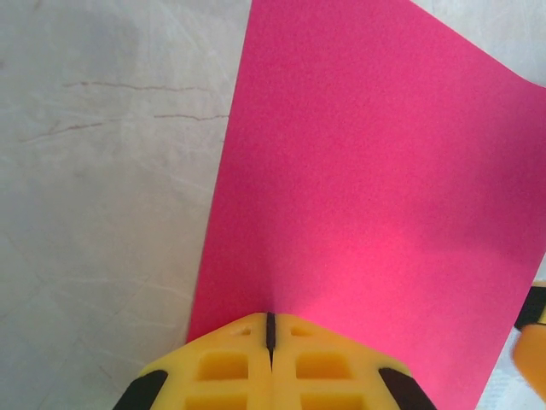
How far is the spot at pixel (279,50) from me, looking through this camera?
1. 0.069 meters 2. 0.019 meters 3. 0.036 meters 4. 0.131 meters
1
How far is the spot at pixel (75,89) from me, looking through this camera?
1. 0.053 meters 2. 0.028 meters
1
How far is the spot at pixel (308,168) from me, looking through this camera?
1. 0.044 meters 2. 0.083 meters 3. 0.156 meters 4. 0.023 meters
2
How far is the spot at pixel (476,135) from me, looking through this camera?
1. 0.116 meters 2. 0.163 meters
1
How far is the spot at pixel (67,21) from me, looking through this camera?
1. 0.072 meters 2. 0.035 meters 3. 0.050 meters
3
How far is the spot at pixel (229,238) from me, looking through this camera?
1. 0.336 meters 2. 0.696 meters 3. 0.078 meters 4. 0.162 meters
3
